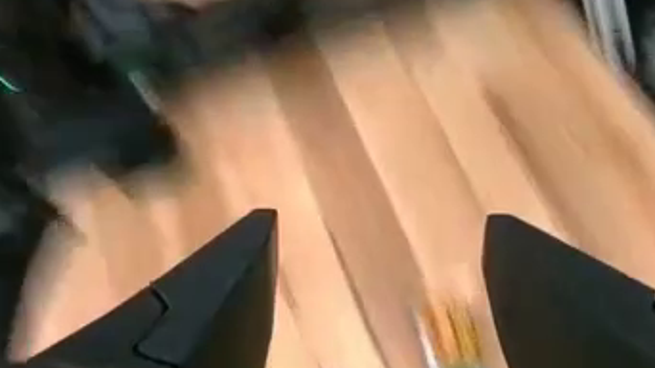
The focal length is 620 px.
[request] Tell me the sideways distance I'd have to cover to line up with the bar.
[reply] Right 0.052 meters
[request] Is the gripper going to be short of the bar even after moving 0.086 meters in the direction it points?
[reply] Yes
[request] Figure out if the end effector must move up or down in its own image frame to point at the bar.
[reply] Down
